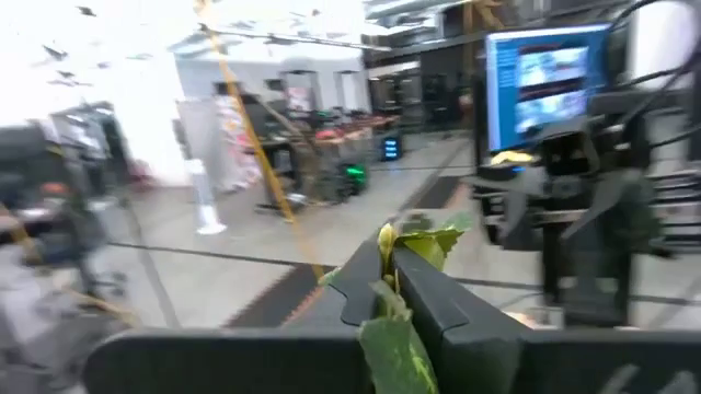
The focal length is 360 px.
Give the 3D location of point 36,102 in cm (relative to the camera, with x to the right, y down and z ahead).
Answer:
(-331.9, -102.8, 367.8)

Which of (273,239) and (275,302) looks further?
(273,239)

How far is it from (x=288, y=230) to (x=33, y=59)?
10.514 feet

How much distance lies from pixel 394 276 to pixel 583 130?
1.004ft

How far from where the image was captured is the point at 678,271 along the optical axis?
2297 mm

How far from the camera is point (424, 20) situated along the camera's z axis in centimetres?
575.9

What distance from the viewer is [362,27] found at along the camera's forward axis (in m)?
5.936

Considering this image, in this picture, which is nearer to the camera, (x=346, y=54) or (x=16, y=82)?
(x=16, y=82)

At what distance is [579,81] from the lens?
143.4cm

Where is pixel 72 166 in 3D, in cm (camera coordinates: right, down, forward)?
(-187.6, -22.3, 234.6)

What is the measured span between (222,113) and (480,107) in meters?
4.772

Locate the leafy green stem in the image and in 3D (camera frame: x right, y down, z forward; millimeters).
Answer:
(408,243), at (15, 12, 97)

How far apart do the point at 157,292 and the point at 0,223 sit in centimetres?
128.6

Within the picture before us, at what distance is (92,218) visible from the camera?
2489 mm

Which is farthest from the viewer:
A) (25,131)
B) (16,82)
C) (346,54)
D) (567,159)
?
(346,54)

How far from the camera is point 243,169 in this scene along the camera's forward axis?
18.618ft

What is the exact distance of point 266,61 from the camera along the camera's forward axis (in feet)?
18.545

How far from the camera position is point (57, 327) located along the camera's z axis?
2.496 m
